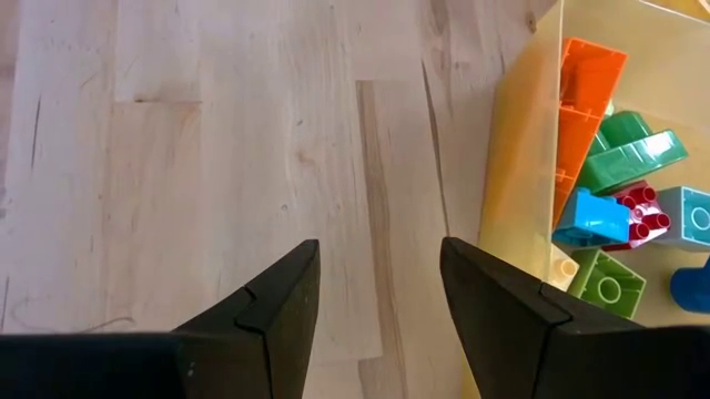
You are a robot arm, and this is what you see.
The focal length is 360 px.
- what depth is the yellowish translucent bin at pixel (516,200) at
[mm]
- About 173 millimeters
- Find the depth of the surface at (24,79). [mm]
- About 183 millimeters
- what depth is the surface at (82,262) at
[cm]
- About 17.1 centimeters
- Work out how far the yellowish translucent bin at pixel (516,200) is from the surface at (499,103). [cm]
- About 7.8 centimeters
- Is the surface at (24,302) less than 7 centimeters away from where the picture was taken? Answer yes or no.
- No
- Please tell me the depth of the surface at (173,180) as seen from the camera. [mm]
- About 186 millimeters
